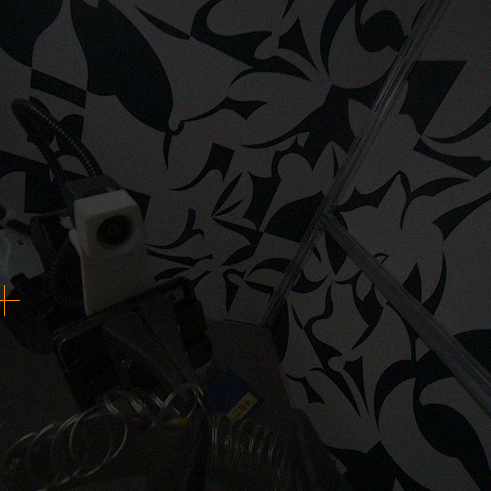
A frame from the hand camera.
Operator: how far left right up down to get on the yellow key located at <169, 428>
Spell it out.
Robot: four centimetres to the left, then four centimetres down
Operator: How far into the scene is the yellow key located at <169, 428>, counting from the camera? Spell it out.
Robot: thirteen centimetres
